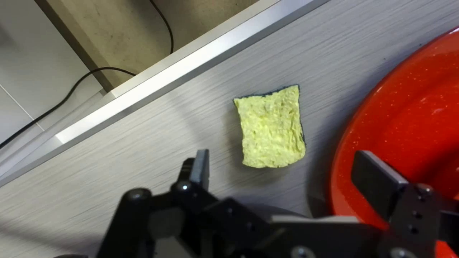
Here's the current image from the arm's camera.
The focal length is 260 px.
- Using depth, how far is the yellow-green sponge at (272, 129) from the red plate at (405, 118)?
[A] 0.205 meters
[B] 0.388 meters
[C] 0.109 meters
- [C] 0.109 meters
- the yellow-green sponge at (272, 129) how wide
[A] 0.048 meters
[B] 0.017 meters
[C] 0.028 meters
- [A] 0.048 meters
